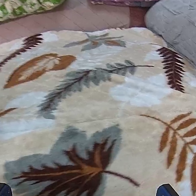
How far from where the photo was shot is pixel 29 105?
265 mm

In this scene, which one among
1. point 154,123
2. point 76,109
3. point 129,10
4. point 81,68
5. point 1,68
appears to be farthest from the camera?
point 129,10

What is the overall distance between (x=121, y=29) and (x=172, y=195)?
56.8cm

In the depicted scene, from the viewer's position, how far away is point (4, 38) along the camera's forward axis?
50.5 cm

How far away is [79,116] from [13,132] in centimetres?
9.5

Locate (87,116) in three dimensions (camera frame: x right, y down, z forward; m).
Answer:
(-0.015, 0.026, 0.241)

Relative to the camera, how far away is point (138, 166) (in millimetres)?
175

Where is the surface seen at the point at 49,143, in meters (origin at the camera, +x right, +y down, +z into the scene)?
(-0.061, 0.056, 0.206)

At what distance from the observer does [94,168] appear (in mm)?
176

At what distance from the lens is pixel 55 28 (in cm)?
53.0

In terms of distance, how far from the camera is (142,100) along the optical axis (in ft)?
0.873

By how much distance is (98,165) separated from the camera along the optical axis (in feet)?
0.587

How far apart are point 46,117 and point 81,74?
0.395ft

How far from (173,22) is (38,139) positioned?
1.415 ft

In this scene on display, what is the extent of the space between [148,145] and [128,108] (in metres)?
0.070

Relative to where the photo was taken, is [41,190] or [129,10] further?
[129,10]

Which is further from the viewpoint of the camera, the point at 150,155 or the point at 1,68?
the point at 1,68

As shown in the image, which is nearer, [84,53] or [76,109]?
[76,109]

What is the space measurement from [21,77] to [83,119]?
18.5 cm

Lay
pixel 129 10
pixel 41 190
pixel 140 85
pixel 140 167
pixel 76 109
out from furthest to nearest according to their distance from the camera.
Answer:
pixel 129 10, pixel 140 85, pixel 76 109, pixel 140 167, pixel 41 190

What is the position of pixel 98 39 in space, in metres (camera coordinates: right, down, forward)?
(0.004, -0.171, 0.486)

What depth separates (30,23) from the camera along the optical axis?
502mm

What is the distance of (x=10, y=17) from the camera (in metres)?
0.438
